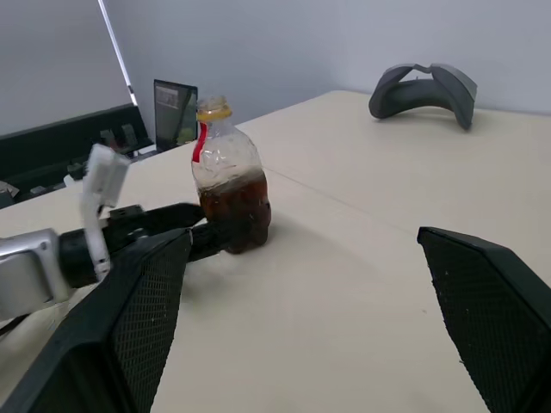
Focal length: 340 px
Tell me which of the spot at [60, 287] and the spot at [450, 304] sits nearer to the lens. Use a full sentence.
Answer: Comparing the spot at [60, 287] with the spot at [450, 304], the nearer to the camera is the spot at [450, 304].
The spot at [456, 116] closer than 30 centimetres to the lens?
Answer: no
Length of the straight line joining the spot at [95, 218] and the spot at [60, 287], in centimetres? Use a full sentence.
Answer: The segment joining the spot at [95, 218] and the spot at [60, 287] has a length of 6.2 centimetres.
